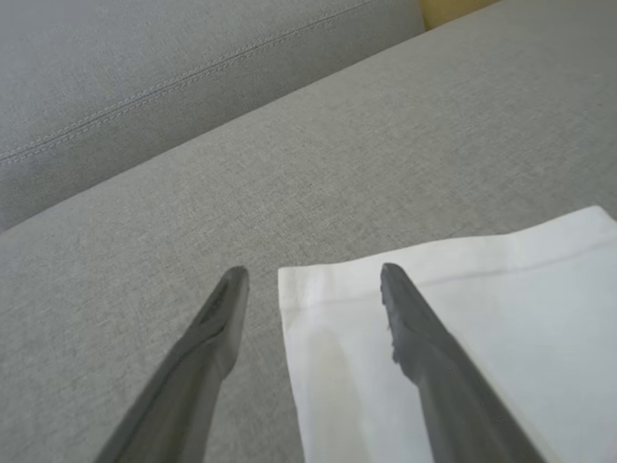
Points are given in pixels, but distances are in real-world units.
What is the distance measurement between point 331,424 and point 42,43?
0.447 meters

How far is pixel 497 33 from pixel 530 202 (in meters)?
0.167

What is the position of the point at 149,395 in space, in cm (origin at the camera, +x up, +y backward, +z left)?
(-3.1, -6.3, 3.0)

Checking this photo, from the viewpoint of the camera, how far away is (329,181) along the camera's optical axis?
0.175 m

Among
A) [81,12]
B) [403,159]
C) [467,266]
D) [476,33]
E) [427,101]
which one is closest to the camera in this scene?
[467,266]

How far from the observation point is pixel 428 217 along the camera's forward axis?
151mm

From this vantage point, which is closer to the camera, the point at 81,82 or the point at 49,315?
the point at 49,315

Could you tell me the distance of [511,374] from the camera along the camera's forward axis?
0.358 ft

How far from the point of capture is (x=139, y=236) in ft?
0.573

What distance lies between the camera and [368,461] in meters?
0.100

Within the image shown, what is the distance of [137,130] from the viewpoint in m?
0.327

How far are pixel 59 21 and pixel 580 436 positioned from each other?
20.62 inches

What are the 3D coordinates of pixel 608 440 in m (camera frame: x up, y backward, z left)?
(-0.062, -0.092, -0.089)

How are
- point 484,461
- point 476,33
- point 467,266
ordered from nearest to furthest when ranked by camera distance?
point 484,461
point 467,266
point 476,33

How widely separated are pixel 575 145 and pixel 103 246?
0.242m

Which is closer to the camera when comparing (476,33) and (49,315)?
(49,315)

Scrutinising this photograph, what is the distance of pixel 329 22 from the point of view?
1.222ft

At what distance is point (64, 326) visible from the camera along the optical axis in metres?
0.148

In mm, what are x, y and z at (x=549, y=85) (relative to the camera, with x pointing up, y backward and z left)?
(85, -195, -141)

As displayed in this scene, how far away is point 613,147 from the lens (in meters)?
0.160

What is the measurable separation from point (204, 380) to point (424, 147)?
15.5 cm

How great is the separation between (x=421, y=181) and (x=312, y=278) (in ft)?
0.238

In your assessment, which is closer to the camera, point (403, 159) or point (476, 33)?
point (403, 159)
